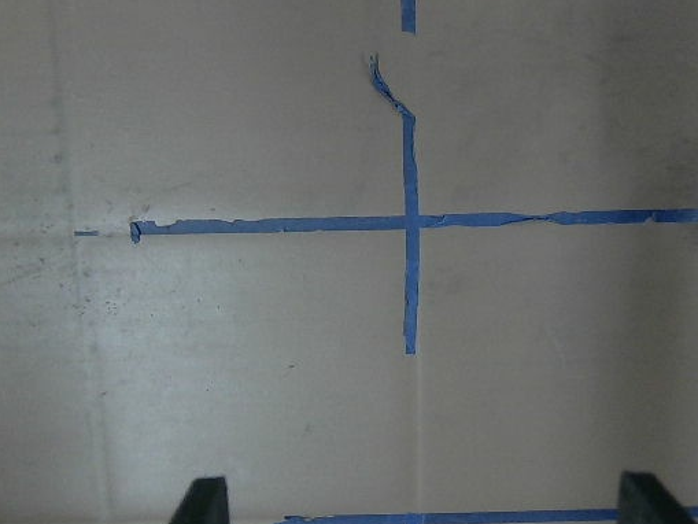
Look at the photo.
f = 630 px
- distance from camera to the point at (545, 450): 49.3 cm
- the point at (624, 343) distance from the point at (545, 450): 10.4 cm
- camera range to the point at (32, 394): 49.9 cm
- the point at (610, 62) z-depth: 44.2 cm
